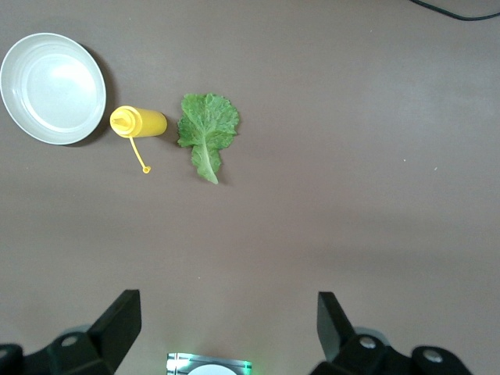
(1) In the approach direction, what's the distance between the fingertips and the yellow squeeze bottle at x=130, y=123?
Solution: Approx. 0.300 m.
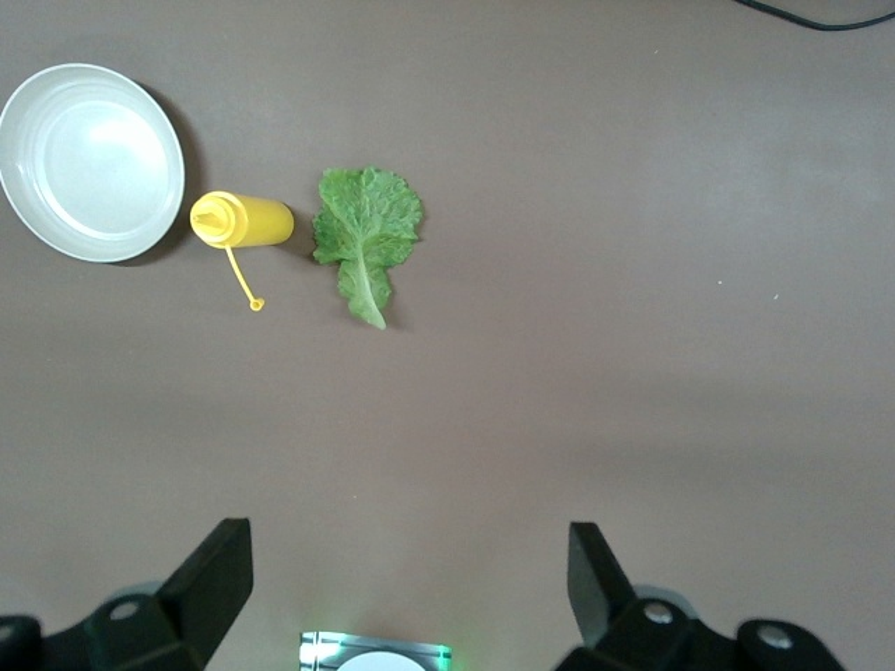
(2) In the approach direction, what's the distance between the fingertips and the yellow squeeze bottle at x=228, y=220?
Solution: Approx. 0.303 m.
